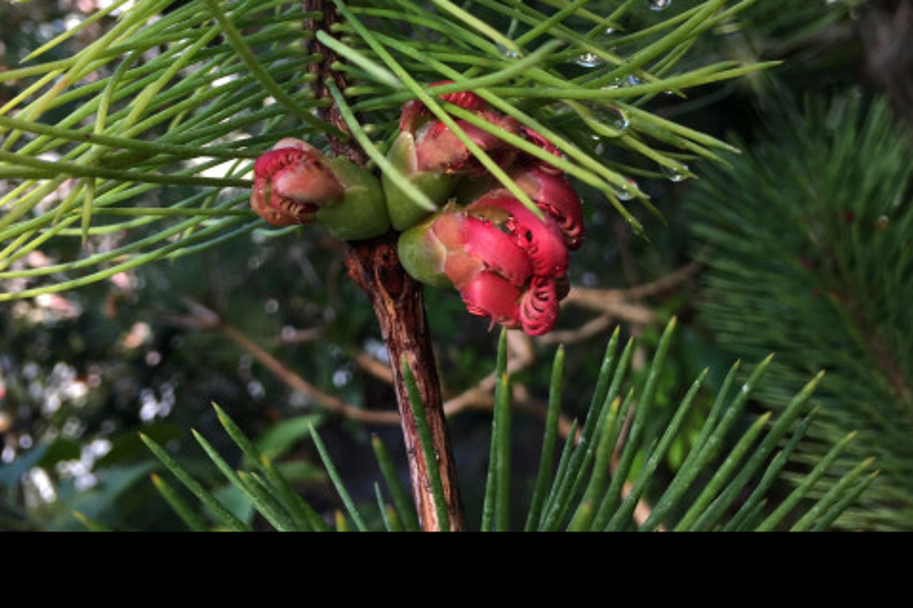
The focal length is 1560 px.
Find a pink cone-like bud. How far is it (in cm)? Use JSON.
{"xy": [446, 141], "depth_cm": 15.0}
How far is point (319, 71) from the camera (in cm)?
16.4
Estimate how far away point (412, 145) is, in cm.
15.4
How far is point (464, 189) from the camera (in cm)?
15.9
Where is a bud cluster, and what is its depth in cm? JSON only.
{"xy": [462, 222], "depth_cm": 15.1}
